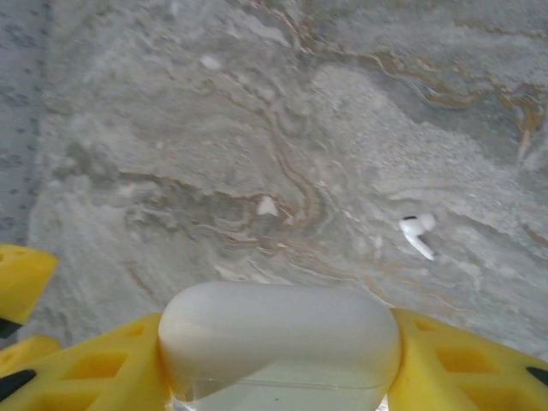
The spot at pixel x=380, y=392 is how far from the camera? In inches, please. Answer: 3
The spot at pixel x=434, y=222 is how far from the camera? In inches, please. Answer: 9
The spot at pixel x=342, y=102 is how far from the camera? In inches, please. Answer: 11
The spot at pixel x=402, y=38 is how far from the camera? In inches, please. Answer: 10
